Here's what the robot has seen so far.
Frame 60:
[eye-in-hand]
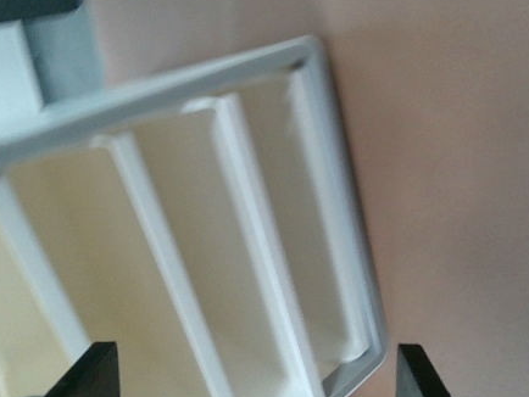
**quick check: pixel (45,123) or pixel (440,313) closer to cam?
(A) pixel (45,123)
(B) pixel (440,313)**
A

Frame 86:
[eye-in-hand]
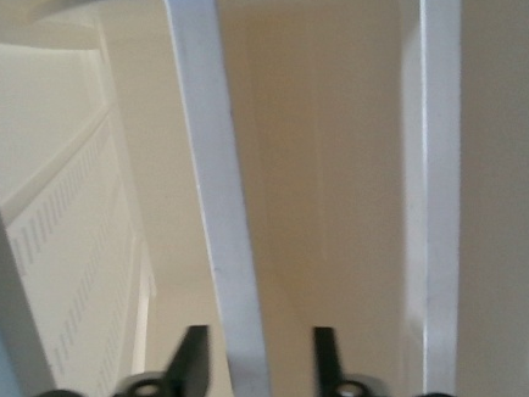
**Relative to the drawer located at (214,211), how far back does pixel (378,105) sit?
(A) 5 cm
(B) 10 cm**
A

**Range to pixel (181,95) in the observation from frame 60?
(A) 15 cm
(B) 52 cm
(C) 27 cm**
C

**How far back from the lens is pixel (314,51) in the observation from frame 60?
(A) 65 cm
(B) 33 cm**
B

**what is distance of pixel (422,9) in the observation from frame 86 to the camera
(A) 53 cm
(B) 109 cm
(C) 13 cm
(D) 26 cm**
C

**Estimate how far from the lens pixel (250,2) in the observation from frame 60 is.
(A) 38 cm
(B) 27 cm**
A

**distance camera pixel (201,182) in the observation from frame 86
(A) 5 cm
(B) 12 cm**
B

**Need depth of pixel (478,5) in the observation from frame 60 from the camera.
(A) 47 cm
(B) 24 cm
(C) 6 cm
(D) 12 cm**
B

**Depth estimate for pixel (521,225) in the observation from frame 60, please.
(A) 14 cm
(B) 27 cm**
B

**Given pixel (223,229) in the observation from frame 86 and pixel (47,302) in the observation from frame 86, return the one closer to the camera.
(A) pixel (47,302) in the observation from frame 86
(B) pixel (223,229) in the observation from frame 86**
B

